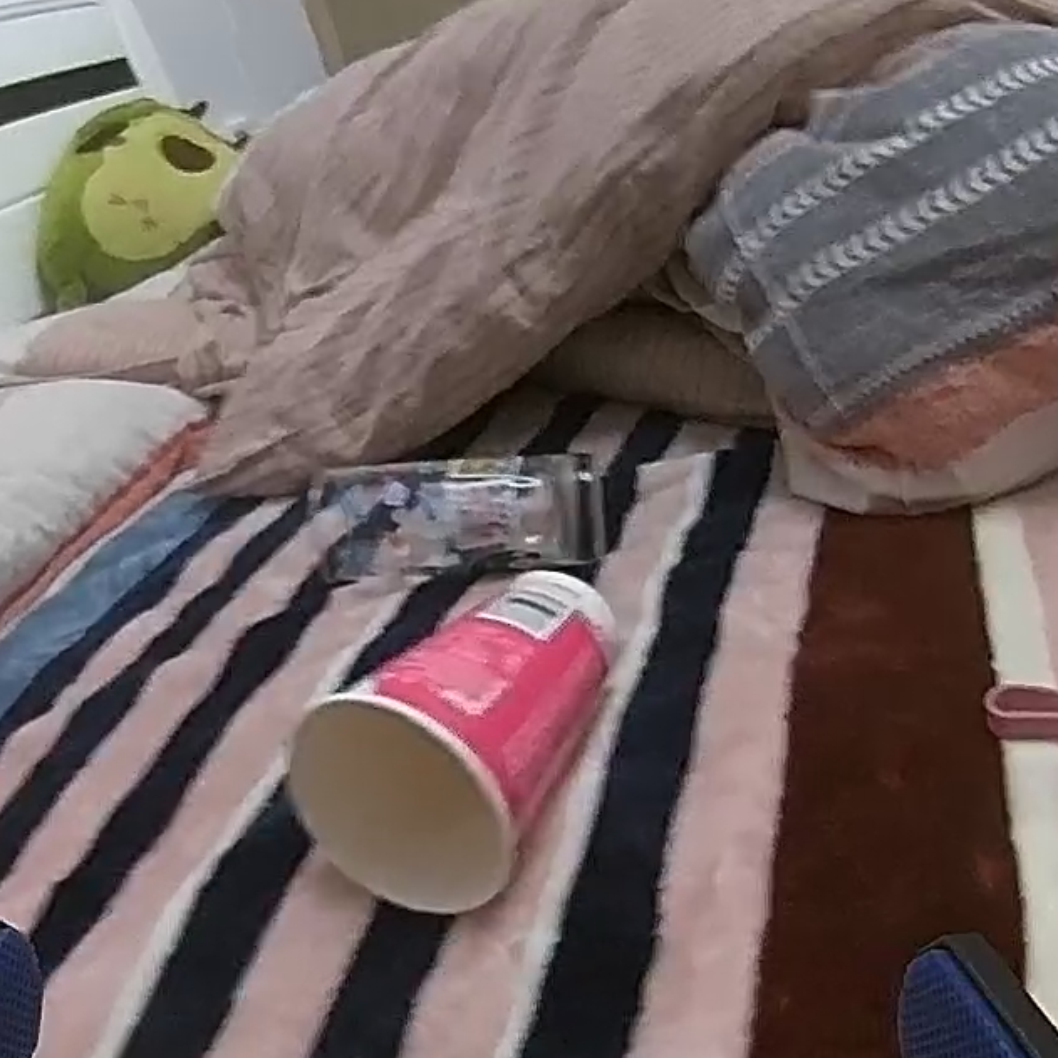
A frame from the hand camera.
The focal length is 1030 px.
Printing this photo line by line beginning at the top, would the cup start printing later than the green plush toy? yes
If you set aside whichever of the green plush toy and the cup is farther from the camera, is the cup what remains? yes
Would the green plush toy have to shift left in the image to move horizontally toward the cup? no
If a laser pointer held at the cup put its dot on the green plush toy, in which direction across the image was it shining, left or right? left
